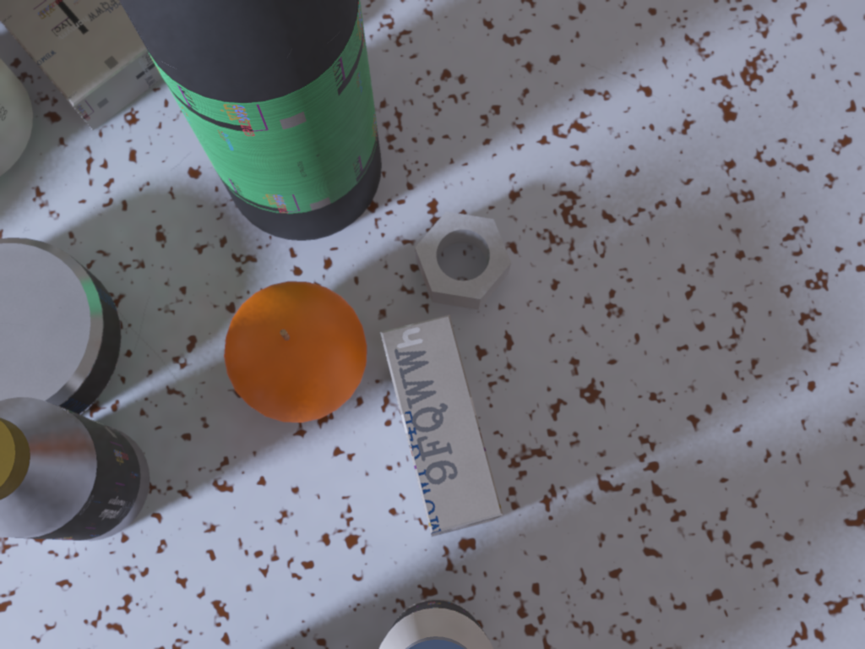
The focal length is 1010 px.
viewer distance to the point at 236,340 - 420 mm
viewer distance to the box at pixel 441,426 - 392 mm
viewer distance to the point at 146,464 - 455 mm
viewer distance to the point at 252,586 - 445 mm
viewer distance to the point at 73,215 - 484 mm
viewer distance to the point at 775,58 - 502 mm
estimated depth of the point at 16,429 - 346 mm
